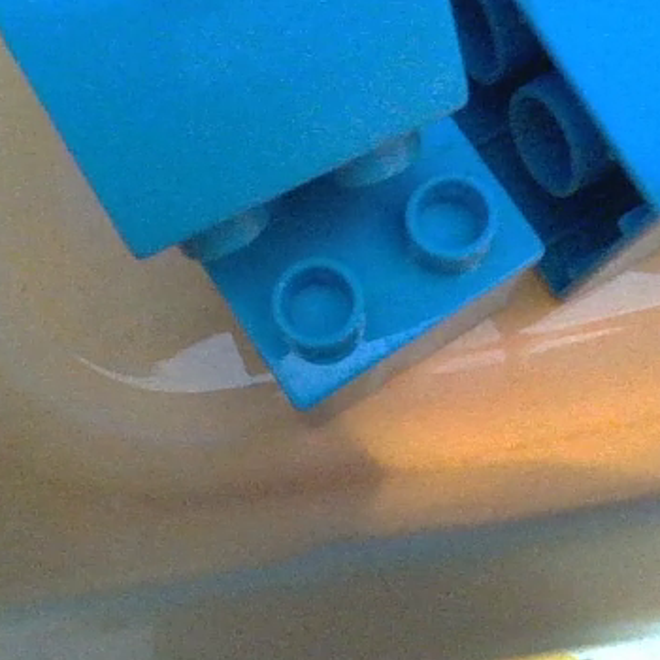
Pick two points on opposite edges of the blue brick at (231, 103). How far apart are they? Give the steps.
Physical size ≈ 3.4 cm
Endpoints: (42, 103), (462, 103)
Size in the image = 462 - 42 = 420 px
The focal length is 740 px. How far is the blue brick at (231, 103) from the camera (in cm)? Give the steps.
Depth = focal length * physical size / size in the image = 740 * 3.4 / 420 = 6.0 cm
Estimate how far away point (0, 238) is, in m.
0.099
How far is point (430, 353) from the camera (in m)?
0.094
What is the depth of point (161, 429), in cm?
9.5
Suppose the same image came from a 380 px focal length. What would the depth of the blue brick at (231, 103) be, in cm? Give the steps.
Depth = focal length * physical size / size in the image = 380 * 3.4 / 420 = 3.1 cm
